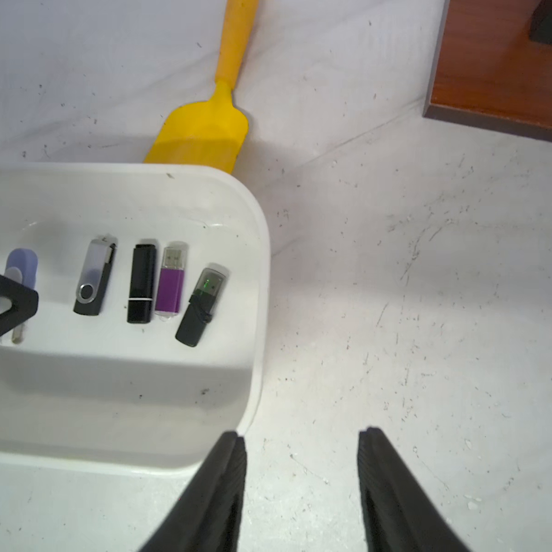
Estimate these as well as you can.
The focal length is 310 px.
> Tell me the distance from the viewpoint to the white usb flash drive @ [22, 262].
8.6 inches
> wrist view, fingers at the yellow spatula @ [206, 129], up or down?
Up
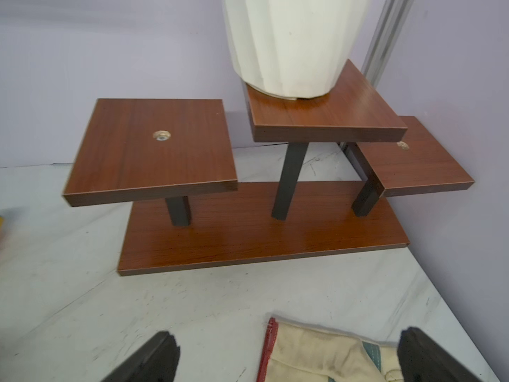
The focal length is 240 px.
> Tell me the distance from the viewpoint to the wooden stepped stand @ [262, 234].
15.5 inches
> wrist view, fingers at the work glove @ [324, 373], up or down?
Down
